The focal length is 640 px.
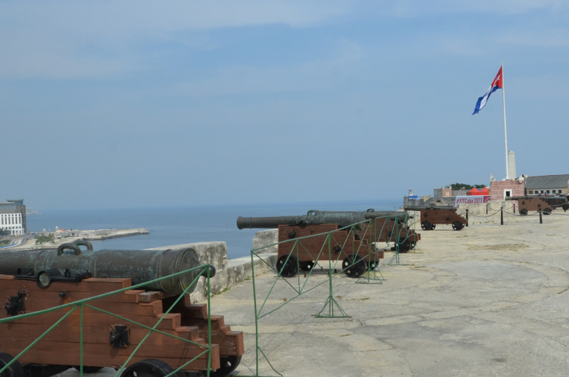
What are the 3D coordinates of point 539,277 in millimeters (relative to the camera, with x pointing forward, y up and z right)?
(9747, -1420, 4049)

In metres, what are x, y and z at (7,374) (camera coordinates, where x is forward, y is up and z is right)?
(4.40, -1.23, -1.80)

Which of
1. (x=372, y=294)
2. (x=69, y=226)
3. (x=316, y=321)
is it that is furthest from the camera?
(x=69, y=226)

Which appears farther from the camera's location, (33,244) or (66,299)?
(33,244)

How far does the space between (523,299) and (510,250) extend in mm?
6531

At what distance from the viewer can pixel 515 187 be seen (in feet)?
157

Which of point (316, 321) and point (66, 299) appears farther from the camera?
point (316, 321)

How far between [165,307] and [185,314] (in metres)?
0.15

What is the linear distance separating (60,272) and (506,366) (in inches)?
135

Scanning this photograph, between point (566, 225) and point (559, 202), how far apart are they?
14.4 meters

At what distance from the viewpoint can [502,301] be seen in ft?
25.6

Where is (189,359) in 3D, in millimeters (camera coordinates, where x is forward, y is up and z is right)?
(4244, -1120, -615)

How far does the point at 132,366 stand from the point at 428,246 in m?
12.8

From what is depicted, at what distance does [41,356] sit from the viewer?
459cm

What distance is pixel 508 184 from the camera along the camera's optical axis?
48.0 m

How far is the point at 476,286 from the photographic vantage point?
914cm

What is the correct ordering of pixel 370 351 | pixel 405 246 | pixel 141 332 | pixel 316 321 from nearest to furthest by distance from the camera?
pixel 141 332, pixel 370 351, pixel 316 321, pixel 405 246

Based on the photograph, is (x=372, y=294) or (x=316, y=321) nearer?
(x=316, y=321)

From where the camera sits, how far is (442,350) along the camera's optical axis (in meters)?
5.51

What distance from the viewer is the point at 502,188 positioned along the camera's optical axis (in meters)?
47.6

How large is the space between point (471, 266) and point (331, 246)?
2970mm

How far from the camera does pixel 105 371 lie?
5.38m

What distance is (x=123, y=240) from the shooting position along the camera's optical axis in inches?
1227
